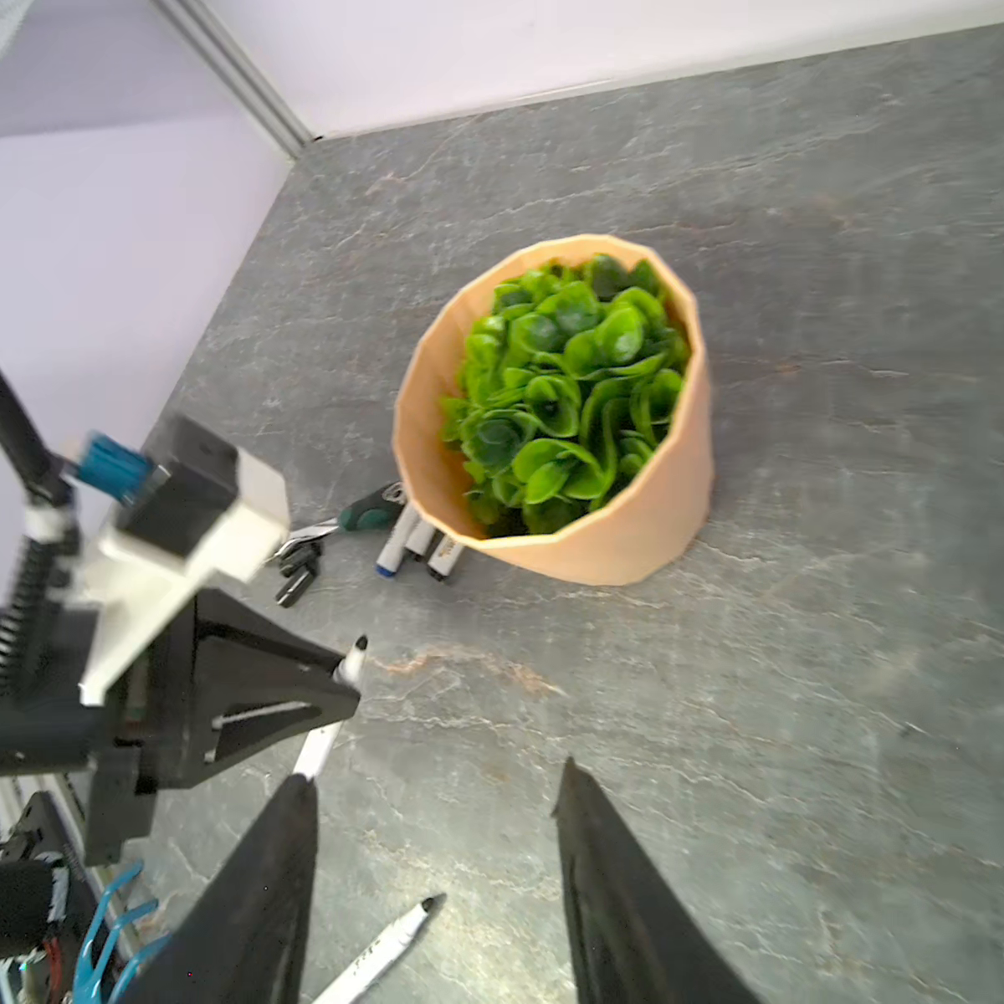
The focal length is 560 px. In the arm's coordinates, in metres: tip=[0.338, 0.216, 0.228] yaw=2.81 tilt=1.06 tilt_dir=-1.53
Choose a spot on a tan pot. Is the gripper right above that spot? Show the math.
Tan pot: pixel (607, 549)
Where the gripper would land: (693, 799)
Offset right in the image ≈ 0.002 m
Offset up in the image ≈ 0.083 m
Image right, in the arm's axes = (cos(yaw), sin(yaw)) = (cos(2.81), sin(2.81)) = (-0.946, 0.326)
Image up, in the arm's axes = (-sin(yaw), cos(yaw)) = (-0.326, -0.946)
Move = offset right × image right + offset up × image up = 0.002 × (-0.946, 0.326) + 0.083 × (-0.326, -0.946) = (-0.029, -0.078) m
Goal = tip + move = (0.338, 0.216) + (-0.029, -0.078) = (0.309, 0.138) m
Length of the move = √((-0.029)² + (-0.078)²) = 0.083 m
Lined up (within 0.02 m)? 0.083 ≥ 0.02, so no
